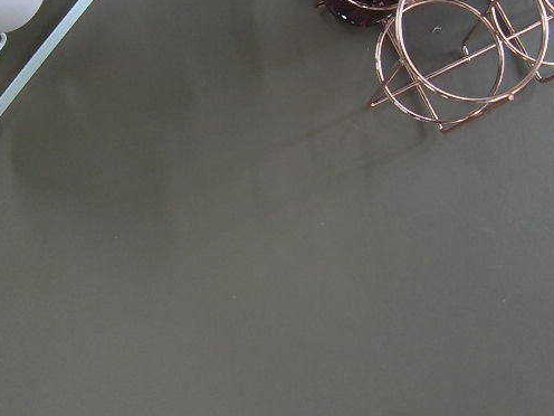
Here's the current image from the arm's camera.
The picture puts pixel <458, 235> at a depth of 15.8 inches.
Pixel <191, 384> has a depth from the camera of 15.5 inches.
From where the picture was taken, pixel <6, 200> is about 15.7 inches away.
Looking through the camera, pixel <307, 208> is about 15.8 inches away.
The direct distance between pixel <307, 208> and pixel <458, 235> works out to 4.7 inches.
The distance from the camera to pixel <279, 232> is 15.7 inches.
